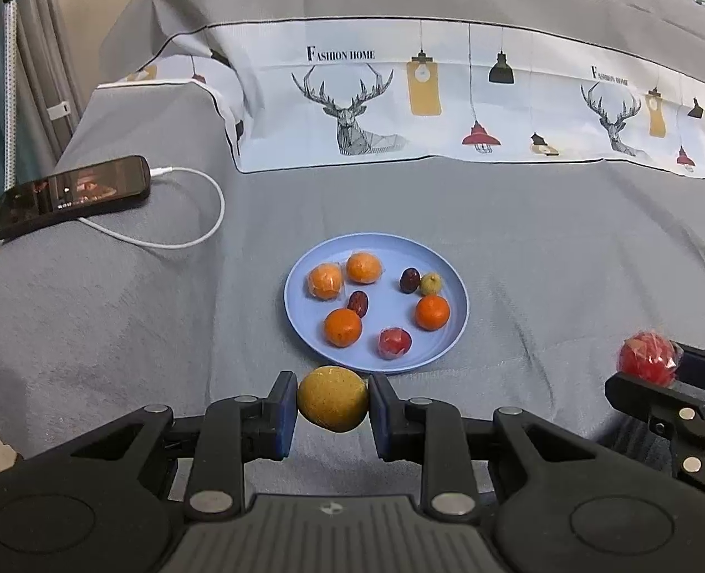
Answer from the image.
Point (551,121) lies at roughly 758 millimetres from the camera.
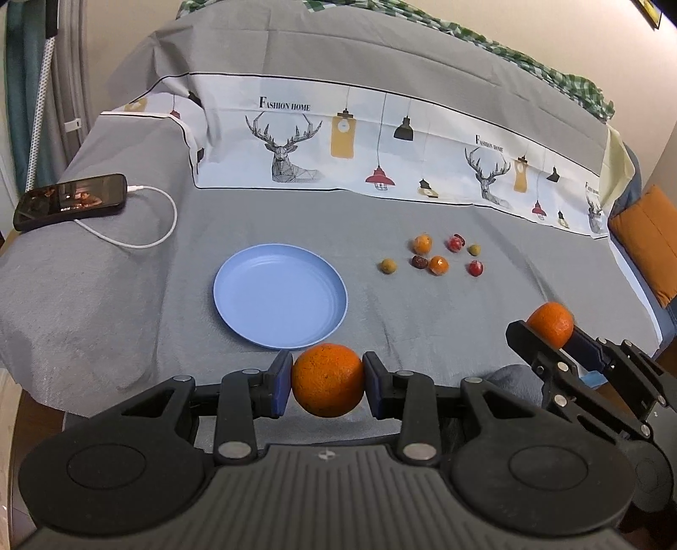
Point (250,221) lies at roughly 589 millimetres from the camera.
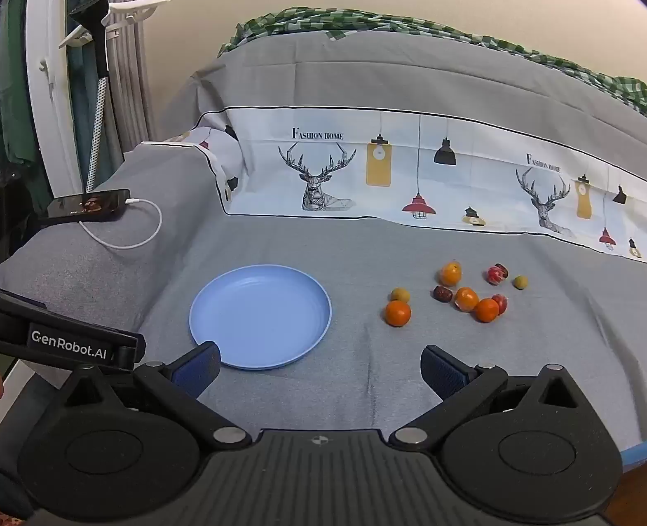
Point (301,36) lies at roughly 649 millimetres from the camera.
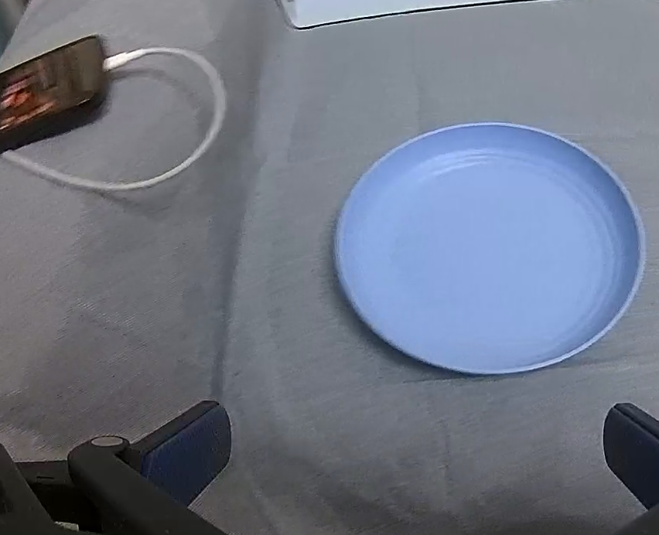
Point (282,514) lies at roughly 320 millimetres from the camera.
